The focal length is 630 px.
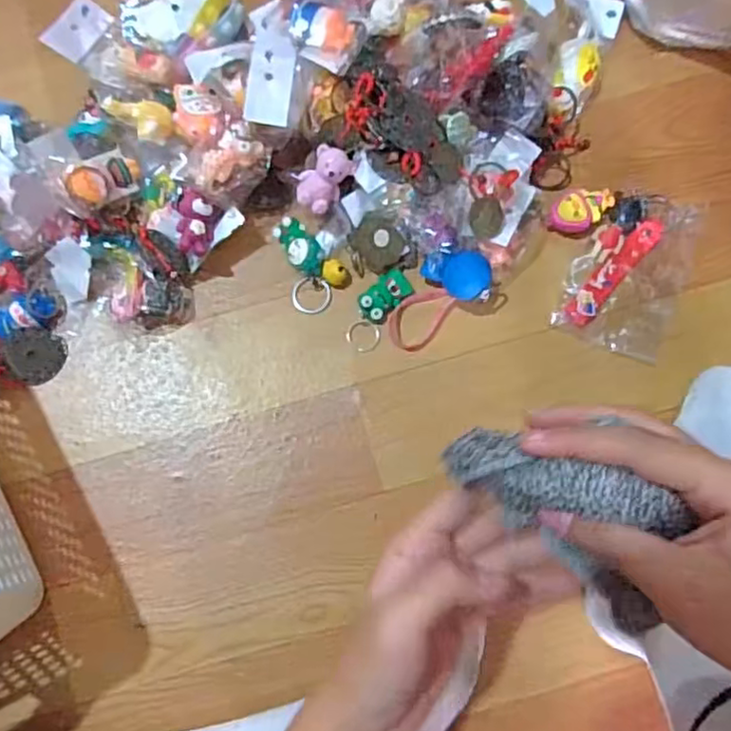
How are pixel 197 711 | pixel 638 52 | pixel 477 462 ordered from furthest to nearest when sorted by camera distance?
pixel 638 52 > pixel 197 711 > pixel 477 462

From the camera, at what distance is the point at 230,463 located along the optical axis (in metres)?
0.465

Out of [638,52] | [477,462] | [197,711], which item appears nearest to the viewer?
[477,462]

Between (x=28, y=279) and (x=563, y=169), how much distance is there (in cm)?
42.1

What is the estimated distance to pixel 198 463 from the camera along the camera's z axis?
463mm

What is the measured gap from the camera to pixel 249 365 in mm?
477

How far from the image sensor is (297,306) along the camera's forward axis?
493 millimetres

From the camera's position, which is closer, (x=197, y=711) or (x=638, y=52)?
(x=197, y=711)

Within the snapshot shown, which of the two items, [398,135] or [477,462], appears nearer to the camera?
[477,462]

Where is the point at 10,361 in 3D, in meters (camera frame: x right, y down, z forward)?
(-0.266, -0.003, 0.459)

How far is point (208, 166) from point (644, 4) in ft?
1.229

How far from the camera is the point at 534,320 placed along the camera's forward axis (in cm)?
49.2

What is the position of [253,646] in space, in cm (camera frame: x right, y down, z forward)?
(-8.1, 20.4, 44.7)

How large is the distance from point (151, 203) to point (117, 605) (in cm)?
29.9

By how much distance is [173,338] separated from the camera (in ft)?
1.562

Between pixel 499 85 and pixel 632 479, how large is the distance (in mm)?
337

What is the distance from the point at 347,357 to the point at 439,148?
168 millimetres

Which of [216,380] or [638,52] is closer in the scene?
[216,380]

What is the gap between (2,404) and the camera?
46.1 centimetres

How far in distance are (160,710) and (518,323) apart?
388 millimetres

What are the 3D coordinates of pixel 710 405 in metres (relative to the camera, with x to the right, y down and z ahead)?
(0.249, 0.030, 0.469)

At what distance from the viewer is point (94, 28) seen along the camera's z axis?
47.7 centimetres

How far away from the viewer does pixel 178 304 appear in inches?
18.55
